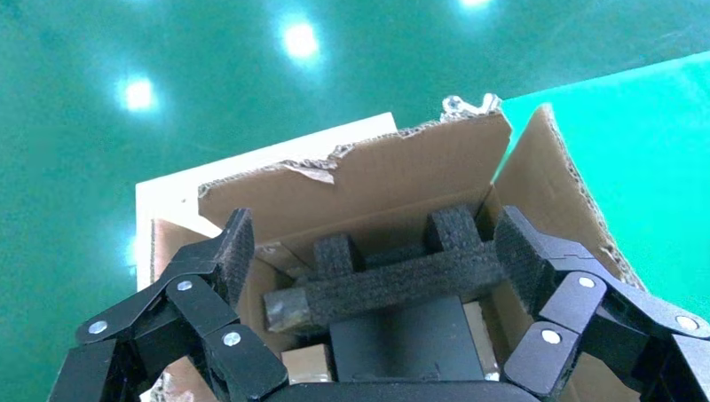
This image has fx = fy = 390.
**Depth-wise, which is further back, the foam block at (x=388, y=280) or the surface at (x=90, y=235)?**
surface at (x=90, y=235)

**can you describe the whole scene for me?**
an open brown cardboard box with torn flap edges sits on a shiny green surface, with dark foam pieces and a flat black object inside. black gripper fingers reach in from the left and right at the bottom of the view. there's also something flat and white behind the box and a brighter green area on the right.

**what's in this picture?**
a robot gripper's two black fingers are over an open cardboard box with dark foam and a flat black item inside.

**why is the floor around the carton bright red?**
it isn't red, the surface around the carton is green.

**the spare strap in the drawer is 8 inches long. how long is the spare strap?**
8 inches

